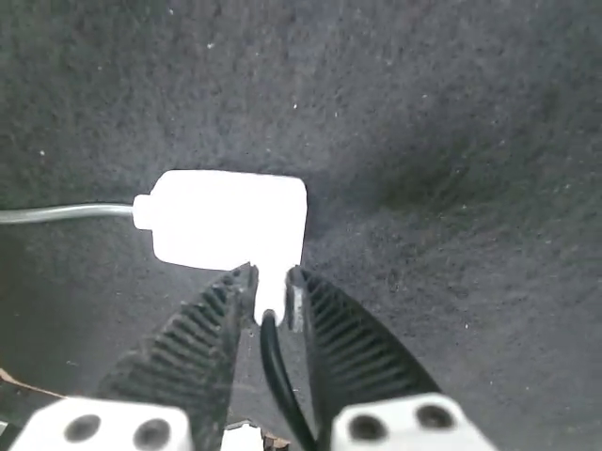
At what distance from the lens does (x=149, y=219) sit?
0.141m

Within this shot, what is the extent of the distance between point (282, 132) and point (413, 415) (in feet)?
0.283

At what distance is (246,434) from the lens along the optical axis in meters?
0.237

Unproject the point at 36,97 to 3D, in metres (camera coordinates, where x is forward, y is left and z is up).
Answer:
(0.129, 0.078, 0.037)

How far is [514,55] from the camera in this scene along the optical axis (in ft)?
0.373

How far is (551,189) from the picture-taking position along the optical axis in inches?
5.40

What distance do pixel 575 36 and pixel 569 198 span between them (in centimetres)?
5.2

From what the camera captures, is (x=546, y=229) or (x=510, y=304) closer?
(x=546, y=229)

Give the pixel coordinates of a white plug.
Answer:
(268, 293)

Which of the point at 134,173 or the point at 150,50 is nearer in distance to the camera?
the point at 150,50

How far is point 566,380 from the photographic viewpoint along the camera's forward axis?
198 millimetres

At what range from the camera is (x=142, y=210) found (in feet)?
0.463

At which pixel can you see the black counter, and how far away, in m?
(451, 113), 0.124 m

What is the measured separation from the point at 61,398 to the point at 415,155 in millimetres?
227

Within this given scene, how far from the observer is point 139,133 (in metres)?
0.134

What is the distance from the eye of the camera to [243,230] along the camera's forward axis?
0.457 ft

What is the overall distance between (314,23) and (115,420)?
101 millimetres

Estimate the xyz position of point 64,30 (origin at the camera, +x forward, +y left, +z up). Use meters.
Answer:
(0.116, 0.063, 0.051)

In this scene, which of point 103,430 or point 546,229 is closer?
point 103,430

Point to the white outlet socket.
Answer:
[226, 221]
